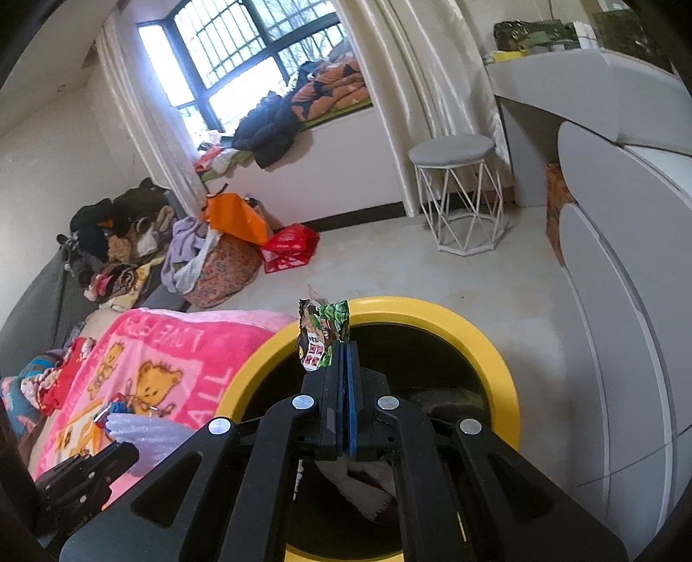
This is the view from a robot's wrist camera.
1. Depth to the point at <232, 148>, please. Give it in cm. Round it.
149 centimeters.
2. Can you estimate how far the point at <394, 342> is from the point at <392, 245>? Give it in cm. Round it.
Roughly 108 centimeters.
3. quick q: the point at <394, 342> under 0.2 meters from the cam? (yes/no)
No
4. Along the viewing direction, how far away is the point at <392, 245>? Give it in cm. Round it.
Looks like 130 centimeters.
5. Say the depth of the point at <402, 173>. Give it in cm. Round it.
Depth: 103 centimeters.
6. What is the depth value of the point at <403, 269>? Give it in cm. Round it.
Looks like 114 centimeters.
